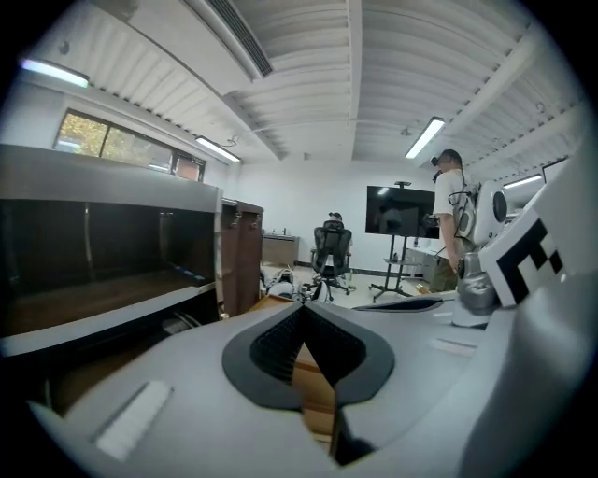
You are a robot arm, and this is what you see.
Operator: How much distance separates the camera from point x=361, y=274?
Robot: 2.96 metres
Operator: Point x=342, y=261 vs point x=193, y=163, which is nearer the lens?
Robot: point x=342, y=261
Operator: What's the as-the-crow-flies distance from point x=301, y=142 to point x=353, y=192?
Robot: 1.68 metres
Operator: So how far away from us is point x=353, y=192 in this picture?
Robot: 3.10 metres
